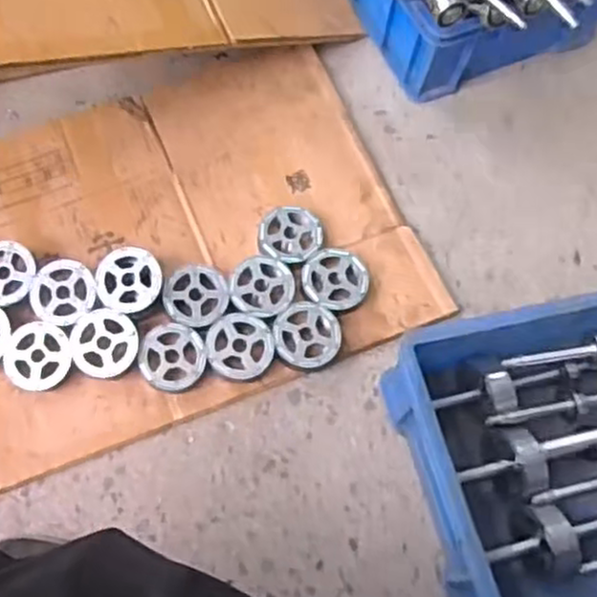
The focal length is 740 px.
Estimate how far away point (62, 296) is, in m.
0.861
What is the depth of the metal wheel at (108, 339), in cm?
84.7
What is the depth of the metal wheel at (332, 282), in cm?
88.6
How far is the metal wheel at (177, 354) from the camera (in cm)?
85.4
